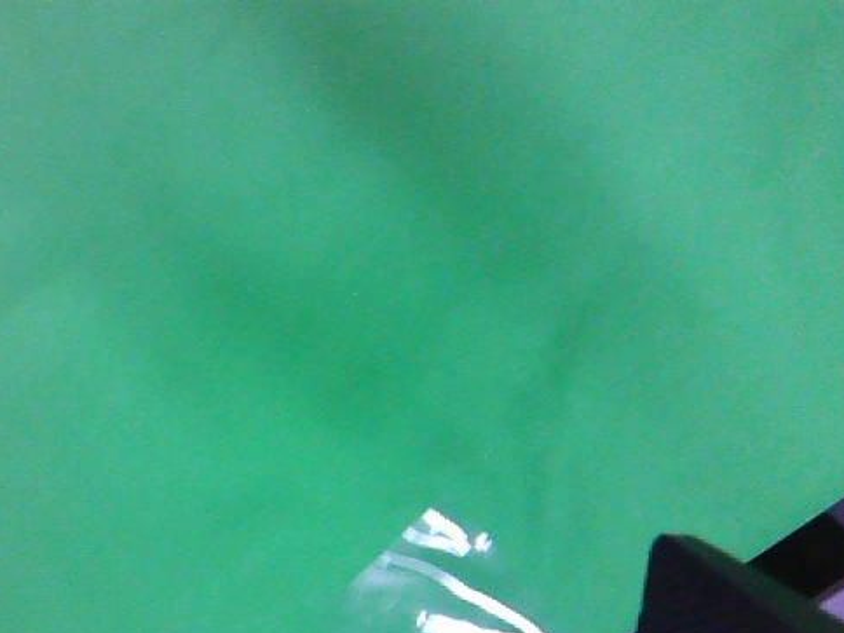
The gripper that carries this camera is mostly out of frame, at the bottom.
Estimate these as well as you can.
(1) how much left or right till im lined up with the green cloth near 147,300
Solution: Around 4.8 centimeters to the left.
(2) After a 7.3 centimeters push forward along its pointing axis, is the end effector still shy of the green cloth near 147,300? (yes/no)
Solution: yes
